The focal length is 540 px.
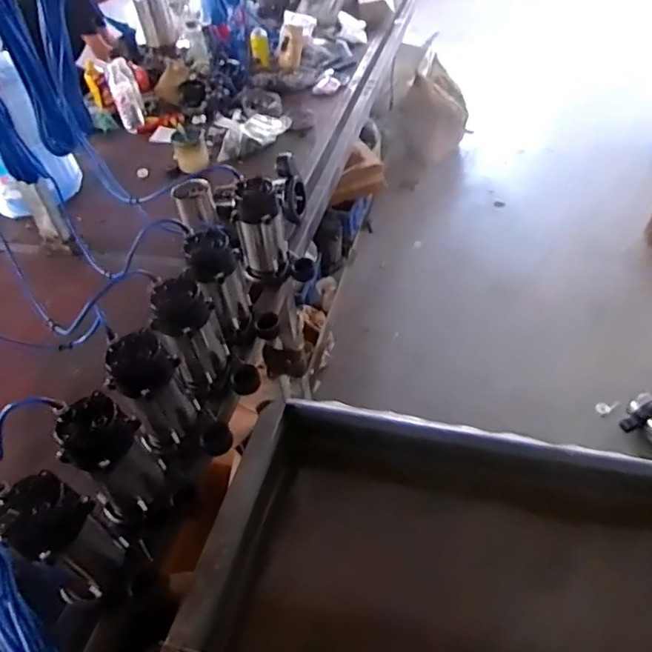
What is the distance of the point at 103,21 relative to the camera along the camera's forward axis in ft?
7.18

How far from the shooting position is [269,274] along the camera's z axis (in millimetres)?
1196

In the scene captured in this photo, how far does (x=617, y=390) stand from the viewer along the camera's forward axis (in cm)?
222.1

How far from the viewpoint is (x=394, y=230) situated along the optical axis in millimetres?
2558

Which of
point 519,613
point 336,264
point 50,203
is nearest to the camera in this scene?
point 519,613

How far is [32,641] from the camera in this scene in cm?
74.3

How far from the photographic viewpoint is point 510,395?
2397 millimetres

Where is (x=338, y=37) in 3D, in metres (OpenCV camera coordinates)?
(0.053, -1.172, 2.197)

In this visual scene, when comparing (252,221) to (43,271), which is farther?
(43,271)

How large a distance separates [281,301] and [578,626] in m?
0.86

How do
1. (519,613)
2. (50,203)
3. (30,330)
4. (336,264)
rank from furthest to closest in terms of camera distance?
(336,264), (30,330), (50,203), (519,613)

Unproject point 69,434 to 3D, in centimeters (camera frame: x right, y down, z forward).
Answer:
(-34.2, 14.4, 72.0)

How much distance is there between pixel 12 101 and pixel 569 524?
1534 millimetres

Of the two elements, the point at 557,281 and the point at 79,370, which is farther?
the point at 557,281

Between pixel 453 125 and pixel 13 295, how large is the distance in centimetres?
217.3

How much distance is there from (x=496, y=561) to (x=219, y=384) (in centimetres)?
66.1

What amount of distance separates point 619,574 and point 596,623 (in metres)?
0.10

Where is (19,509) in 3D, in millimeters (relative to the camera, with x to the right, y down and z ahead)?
(-372, 223, 656)

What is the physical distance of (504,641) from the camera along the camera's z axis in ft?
3.39

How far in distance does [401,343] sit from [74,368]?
5.386 feet

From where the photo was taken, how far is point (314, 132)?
67.94 inches

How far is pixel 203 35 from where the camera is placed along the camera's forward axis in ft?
6.77
